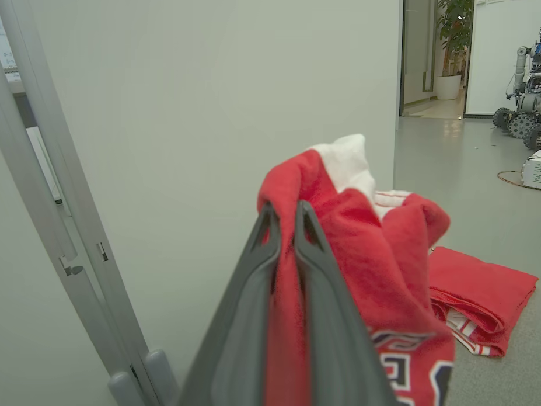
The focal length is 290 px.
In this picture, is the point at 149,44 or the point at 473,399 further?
the point at 149,44

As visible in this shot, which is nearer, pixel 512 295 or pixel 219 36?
pixel 512 295

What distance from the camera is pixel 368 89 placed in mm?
783

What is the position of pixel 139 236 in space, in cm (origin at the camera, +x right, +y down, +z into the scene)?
(-22.9, 5.9, 49.8)

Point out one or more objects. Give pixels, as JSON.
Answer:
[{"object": "garment", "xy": [367, 267]}]

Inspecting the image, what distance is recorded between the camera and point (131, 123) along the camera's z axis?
44.8 cm

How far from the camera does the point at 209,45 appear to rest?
49.4 centimetres

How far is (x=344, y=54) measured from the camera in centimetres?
69.5

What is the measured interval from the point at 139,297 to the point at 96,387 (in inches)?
7.01

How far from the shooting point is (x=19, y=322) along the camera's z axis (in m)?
0.42

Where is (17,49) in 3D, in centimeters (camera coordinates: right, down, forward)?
(-32.1, -19.4, 34.2)

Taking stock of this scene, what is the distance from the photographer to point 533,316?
1.385ft

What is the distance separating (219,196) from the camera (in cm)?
57.4

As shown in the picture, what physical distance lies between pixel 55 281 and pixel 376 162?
840mm

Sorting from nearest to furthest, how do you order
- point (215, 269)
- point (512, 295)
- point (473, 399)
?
point (473, 399) → point (512, 295) → point (215, 269)

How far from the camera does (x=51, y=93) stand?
380 mm

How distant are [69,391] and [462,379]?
61.1 cm

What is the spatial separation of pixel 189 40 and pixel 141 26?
0.08 m
